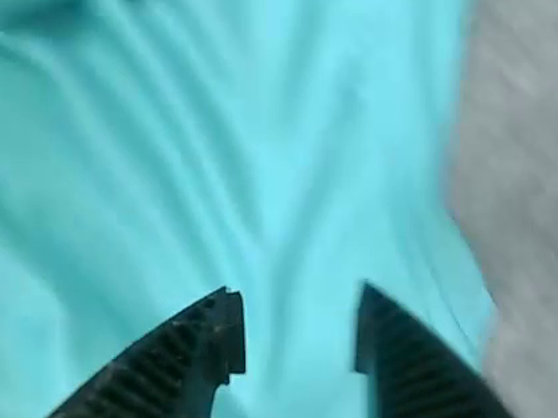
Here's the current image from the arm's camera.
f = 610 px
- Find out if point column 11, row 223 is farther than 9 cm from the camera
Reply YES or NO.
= YES.
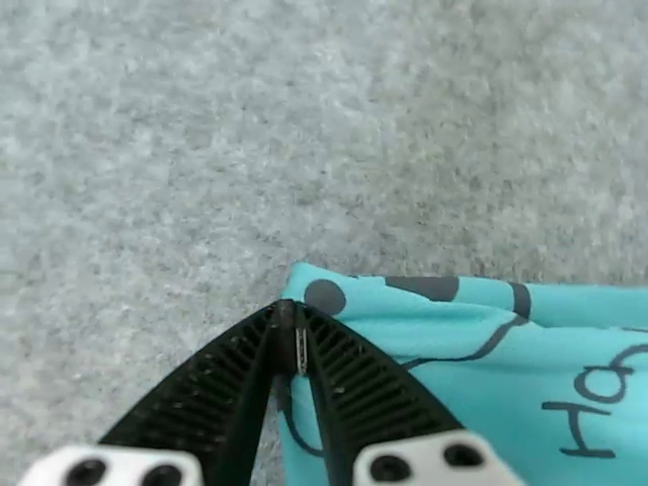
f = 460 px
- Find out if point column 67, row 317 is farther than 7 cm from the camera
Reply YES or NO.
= YES.
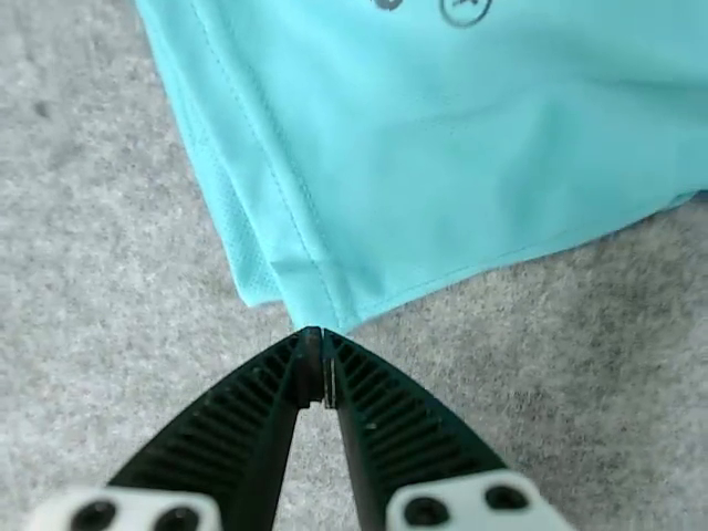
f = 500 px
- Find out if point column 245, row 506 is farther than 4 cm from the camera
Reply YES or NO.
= YES.
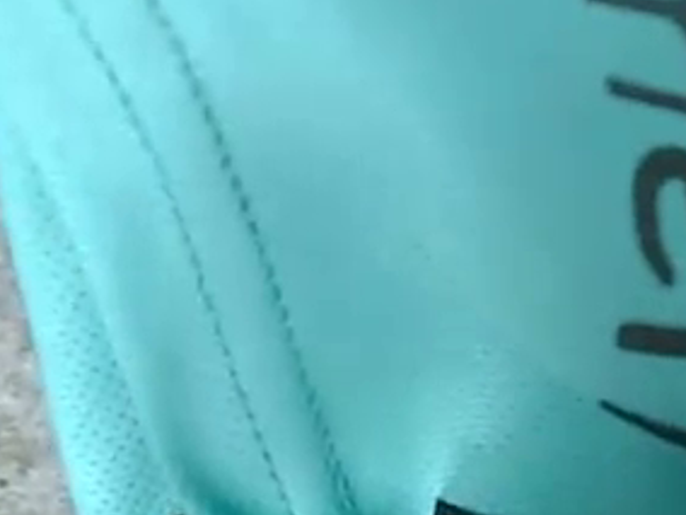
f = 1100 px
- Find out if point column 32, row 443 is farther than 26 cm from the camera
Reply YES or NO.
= NO.
